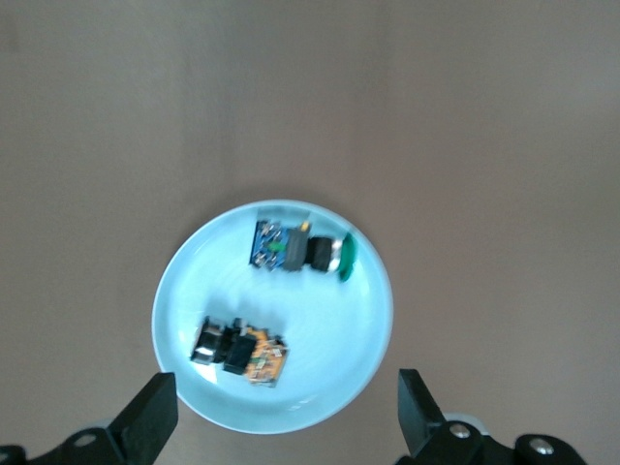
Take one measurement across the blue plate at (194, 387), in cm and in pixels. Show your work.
Physical size ≈ 18.7 cm
Edges: (210, 221), (335, 412)
Apparent size = √((335 - 210)² + (412 - 221)²) = 228 px
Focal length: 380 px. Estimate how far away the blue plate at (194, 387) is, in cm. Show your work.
Depth = focal length × physical size / apparent size = 380 × 18.7 / 228 = 31.2 cm
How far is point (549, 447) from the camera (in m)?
0.094
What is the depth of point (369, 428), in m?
0.335
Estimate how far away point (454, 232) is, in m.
0.333
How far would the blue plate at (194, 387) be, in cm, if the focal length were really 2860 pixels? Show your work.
Depth = focal length × physical size / apparent size = 2860 × 18.7 / 228 = 234.6 cm
